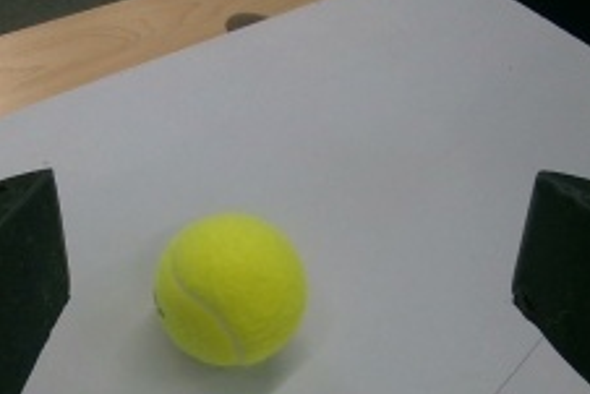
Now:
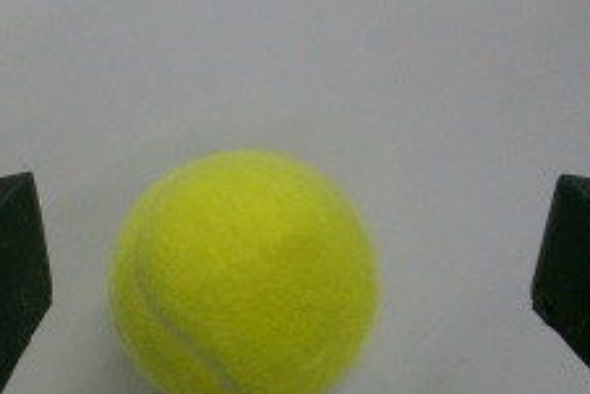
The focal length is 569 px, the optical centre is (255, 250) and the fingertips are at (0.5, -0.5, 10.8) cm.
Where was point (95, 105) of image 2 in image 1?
[126, 212]
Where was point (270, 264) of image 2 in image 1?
[246, 259]
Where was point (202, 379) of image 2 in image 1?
[208, 323]
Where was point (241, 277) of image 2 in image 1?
[230, 265]
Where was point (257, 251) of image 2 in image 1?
[239, 252]
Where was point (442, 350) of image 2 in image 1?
[365, 345]
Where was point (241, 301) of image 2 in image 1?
[231, 277]
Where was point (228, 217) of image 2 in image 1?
[222, 237]
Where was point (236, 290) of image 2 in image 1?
[228, 271]
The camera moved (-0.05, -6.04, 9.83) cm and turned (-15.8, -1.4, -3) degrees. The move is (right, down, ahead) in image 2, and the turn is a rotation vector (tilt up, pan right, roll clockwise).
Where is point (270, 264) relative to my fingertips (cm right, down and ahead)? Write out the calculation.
In image 1: (246, 259)
Lens distortion: small
Without the rotation = (246, 259) rotated by (15.8, 1.4, 3) degrees = (264, 99)
Disparity in y = 99 - 264 = -165 px
Pixels from centre = 99 - 250 = -151 px
Depth = (focal length * move down - pixels from centre * move ahead) / disparity = (569 * (-6.04) - (-151) * 9.83) / (-165) = (-3436.76 - (-1484.33)) / (-165) = -1952.43 / (-165) = 11.8 cm
Right of the camera = (x - centre x) * depth / focal length = (270 - 255) * 11.8 / 569 = 0.3 cm
Down from the camera = (y - centre y) * depth / focal length = (264 - 250) * 11.8 / 569 = 0.3 cm
From the fingertips = (right, down, depth) - fingertips = (0.3, 0.3, 11.8) - (0.5, -0.5, 10.8) = (-0.2, 0.8, 1.0) cm
Between the fingers? maybe
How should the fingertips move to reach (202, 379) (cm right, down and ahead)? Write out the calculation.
In image 1: (208, 323)
Lens distortion: small
Without the rotation = (208, 323) rotated by (15.8, 1.4, 3) degrees = (222, 163)
Disparity in y = 163 - 379 = -216 px
Pixels from centre = 163 - 250 = -87 px
Depth = (focal length * move down - pixels from centre * move ahead) / disparity = (569 * (-6.04) - (-87) * 9.83) / (-216) = (-3436.76 - (-855.21)) / (-216) = -2581.55 / (-216) = 12.0 cm
Right of the camera = (x - centre x) * depth / focal length = (202 - 255) * 12.0 / 569 = -1.1 cm
Down from the camera = (y - centre y) * depth / focal length = (379 - 250) * 12.0 / 569 = 2.7 cm
From the fingertips = (right, down, depth) - fingertips = (-1.1, 2.7, 12.0) - (0.5, -0.5, 10.8) = (-1.6, 3.2, 1.2) cm
Between the fingers? no
